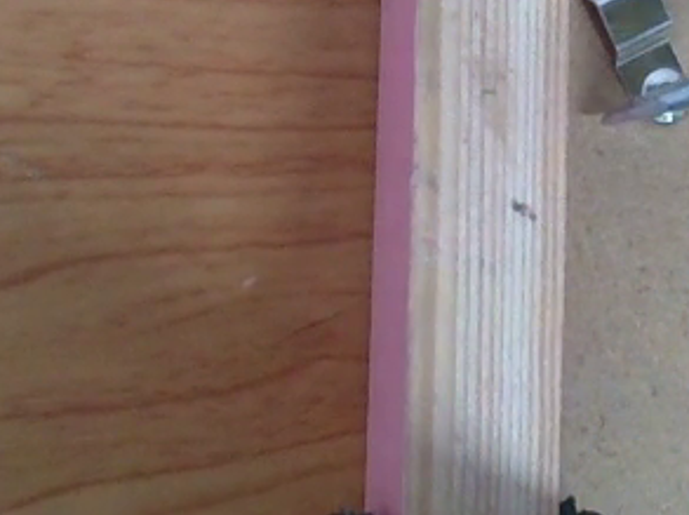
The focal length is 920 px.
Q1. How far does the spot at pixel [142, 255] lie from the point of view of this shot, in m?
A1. 0.101 m

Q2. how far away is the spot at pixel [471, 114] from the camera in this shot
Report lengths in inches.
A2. 3.3 in

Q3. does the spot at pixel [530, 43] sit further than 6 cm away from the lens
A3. yes

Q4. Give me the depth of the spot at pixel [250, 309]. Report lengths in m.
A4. 0.102 m

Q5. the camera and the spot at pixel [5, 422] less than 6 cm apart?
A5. no

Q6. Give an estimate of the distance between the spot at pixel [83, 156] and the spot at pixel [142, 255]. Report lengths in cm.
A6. 1.2 cm

